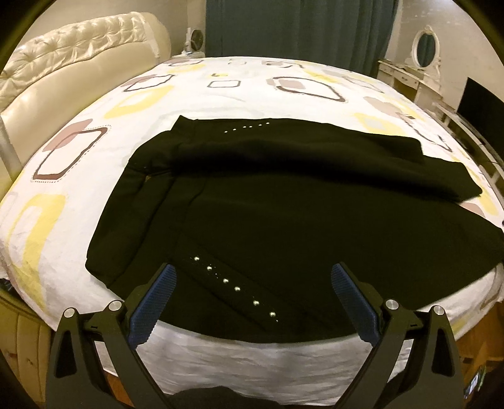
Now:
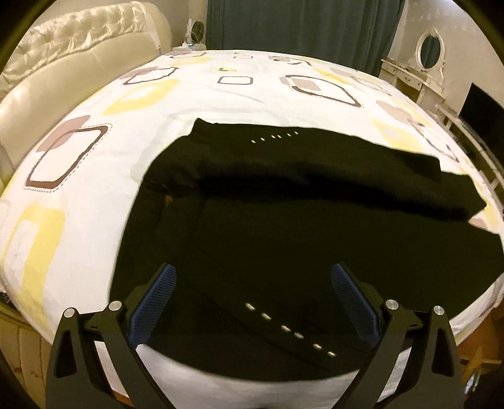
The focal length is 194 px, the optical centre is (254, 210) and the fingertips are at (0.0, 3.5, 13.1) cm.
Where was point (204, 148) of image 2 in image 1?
[180, 139]
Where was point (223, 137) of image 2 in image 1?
[199, 130]
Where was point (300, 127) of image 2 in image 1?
[273, 118]
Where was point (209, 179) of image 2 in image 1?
[179, 161]
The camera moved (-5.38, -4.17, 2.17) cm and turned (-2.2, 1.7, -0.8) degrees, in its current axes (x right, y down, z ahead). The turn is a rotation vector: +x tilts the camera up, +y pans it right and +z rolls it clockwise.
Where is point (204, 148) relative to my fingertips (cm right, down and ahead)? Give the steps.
Same point in image 1: (180, 139)
Lens distortion: too large to triangulate
Depth by eye ≈ 24.2 cm
Right of the camera ≈ -6.6 cm
Down from the camera ≈ -8.2 cm
From the fingertips = (right, down, depth) − fingertips = (-6.6, -8.2, 24.2) − (0.0, 3.5, 13.1) = (-6.6, -11.7, 11.1) cm
Between the fingers? no
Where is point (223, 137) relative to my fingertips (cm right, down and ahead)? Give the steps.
Same point in image 1: (199, 130)
Lens distortion: too large to triangulate
Depth by eye ≈ 27.3 cm
Right of the camera ≈ -4.5 cm
Down from the camera ≈ -10.9 cm
From the fingertips = (right, down, depth) − fingertips = (-4.5, -10.9, 27.3) − (0.0, 3.5, 13.1) = (-4.5, -14.4, 14.2) cm
Between the fingers? no
